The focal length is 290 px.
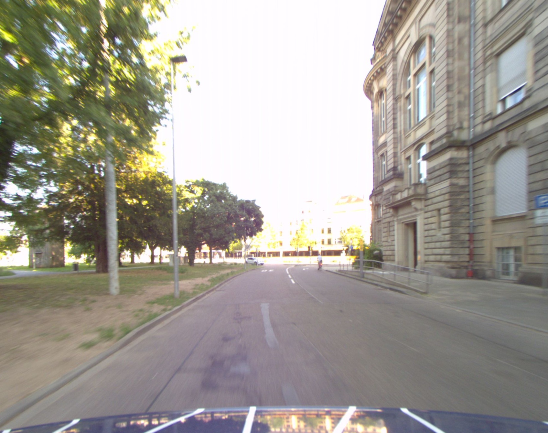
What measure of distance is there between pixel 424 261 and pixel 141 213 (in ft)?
59.2

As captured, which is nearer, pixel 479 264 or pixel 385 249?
pixel 479 264

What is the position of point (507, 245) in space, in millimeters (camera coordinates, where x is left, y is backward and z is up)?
(-9926, -13411, -1385)

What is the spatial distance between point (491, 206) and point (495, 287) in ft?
12.8

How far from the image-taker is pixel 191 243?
33.9 meters

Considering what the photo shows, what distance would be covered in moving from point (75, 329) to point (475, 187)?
17397mm

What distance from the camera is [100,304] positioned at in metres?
8.69

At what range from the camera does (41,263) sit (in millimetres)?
38335

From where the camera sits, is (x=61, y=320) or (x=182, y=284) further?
(x=182, y=284)

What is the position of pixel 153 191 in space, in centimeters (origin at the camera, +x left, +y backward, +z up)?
(920, -2198, 179)

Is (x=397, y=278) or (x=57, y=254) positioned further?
(x=57, y=254)

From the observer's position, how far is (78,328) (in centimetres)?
604

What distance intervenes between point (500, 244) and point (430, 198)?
432 centimetres

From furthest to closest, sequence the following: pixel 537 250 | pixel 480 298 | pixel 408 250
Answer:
1. pixel 408 250
2. pixel 537 250
3. pixel 480 298

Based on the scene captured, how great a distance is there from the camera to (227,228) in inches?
1252

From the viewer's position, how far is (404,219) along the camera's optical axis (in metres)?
19.7

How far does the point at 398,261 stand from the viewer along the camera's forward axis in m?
20.1

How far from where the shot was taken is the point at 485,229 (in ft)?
47.7

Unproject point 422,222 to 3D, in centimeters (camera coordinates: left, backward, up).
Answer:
(-836, -1763, -47)

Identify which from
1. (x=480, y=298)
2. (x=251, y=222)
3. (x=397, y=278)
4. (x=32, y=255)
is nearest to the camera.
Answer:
(x=480, y=298)

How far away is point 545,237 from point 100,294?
16834mm

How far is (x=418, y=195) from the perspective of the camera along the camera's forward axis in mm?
17803

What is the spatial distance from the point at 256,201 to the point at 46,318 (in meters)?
30.4
